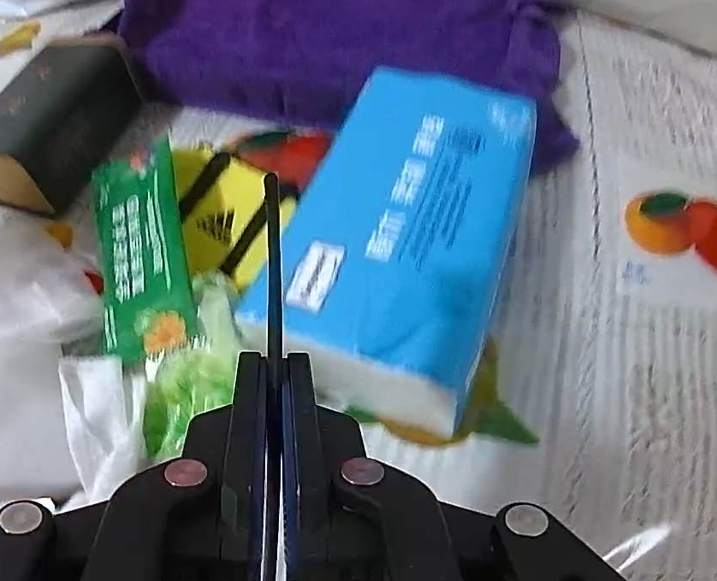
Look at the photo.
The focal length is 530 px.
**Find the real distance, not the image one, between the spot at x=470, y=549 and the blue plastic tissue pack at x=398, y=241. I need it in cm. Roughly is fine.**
Approx. 14cm

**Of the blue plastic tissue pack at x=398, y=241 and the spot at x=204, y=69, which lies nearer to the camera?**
The blue plastic tissue pack at x=398, y=241

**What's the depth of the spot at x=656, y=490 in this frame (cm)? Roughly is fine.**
Approx. 19cm

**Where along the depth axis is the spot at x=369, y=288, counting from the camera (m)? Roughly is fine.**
Approx. 0.19m

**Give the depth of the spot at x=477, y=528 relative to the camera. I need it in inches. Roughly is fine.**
Approx. 3in

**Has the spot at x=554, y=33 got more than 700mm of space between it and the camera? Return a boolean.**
False

